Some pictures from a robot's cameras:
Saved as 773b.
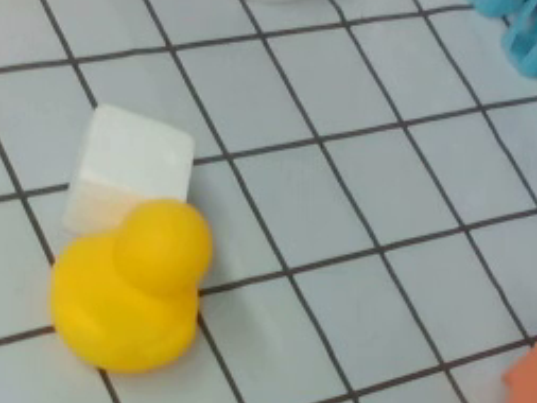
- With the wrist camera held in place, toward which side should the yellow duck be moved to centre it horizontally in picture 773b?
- right
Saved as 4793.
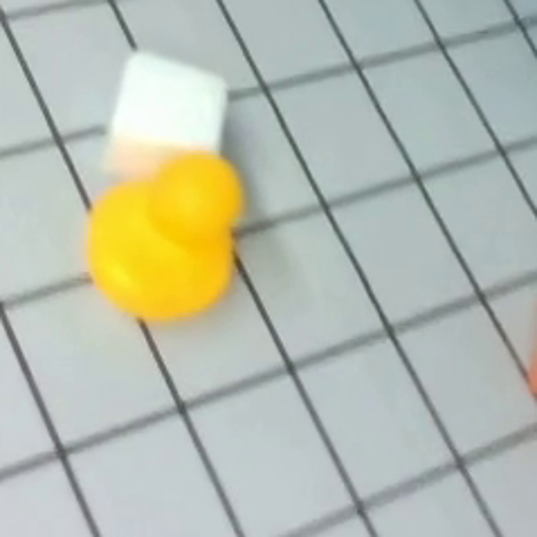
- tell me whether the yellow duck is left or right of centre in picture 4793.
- left
